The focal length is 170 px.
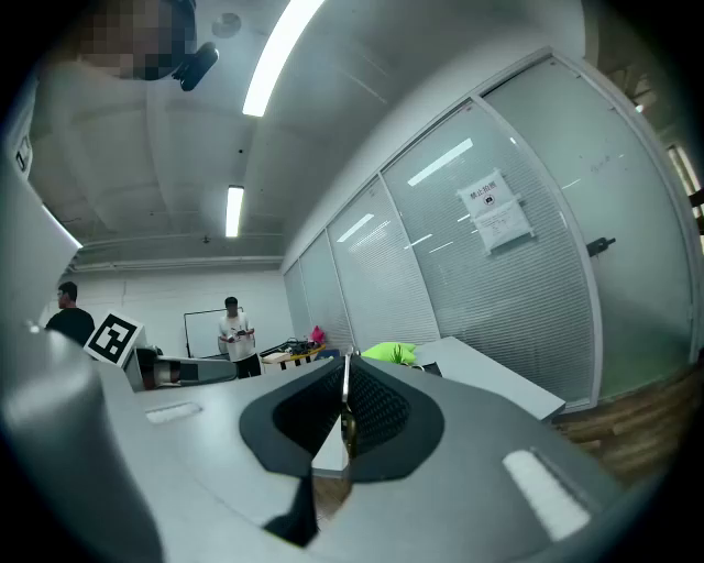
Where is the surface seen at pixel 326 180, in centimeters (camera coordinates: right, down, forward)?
(-35.2, -139.2, 217.4)

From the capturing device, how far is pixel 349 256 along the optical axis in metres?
1.923

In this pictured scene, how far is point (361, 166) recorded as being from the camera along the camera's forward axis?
164.9 centimetres

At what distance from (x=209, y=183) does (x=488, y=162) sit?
361.2 centimetres

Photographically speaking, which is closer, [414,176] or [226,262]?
[414,176]

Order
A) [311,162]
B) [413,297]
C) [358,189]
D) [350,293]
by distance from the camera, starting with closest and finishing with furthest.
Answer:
[413,297] → [358,189] → [350,293] → [311,162]

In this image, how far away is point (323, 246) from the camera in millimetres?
2336

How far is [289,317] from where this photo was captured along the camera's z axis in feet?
11.984

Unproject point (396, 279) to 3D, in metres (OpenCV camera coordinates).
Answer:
(0.405, 0.016, 1.439)

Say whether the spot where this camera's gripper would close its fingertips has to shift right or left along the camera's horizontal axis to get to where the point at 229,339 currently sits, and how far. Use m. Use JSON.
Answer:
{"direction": "left", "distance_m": 1.737}

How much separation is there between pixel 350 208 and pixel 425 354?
165.0 centimetres

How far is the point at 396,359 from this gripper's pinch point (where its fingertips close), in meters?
0.607

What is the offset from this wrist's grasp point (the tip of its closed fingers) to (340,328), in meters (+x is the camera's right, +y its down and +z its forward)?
(-0.129, 0.610, 2.030)

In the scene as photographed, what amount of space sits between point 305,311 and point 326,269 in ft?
3.580

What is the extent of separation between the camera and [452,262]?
3.486ft

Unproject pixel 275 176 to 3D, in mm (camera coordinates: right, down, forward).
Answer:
(-1283, -1736, 2447)

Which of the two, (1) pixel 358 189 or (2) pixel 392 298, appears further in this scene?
(1) pixel 358 189

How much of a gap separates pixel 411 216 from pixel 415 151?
22.99 inches

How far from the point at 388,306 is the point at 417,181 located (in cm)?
111.4

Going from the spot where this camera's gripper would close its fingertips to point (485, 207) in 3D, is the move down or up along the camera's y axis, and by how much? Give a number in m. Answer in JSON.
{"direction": "up", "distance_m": 0.503}

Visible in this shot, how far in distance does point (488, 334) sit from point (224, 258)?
406.5 cm

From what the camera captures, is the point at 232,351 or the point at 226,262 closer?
the point at 232,351

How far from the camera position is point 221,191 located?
2320mm

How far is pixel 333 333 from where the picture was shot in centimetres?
227.2

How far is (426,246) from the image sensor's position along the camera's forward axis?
1207mm

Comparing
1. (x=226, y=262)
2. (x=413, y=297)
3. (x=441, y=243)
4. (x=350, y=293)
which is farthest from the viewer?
(x=226, y=262)

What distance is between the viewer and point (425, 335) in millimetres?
1250
